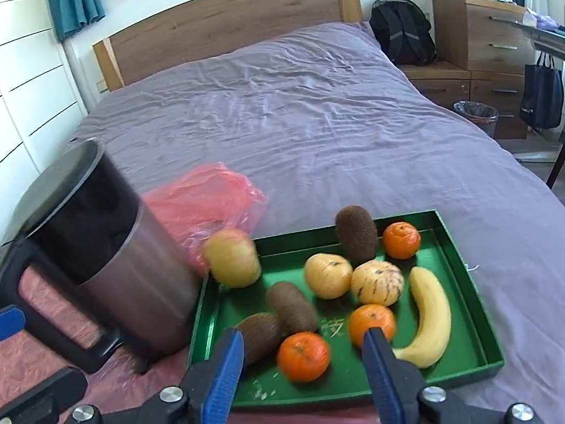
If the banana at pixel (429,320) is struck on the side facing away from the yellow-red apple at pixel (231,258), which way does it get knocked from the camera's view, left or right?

left

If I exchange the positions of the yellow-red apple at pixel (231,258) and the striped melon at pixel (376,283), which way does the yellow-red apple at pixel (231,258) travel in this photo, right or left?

right

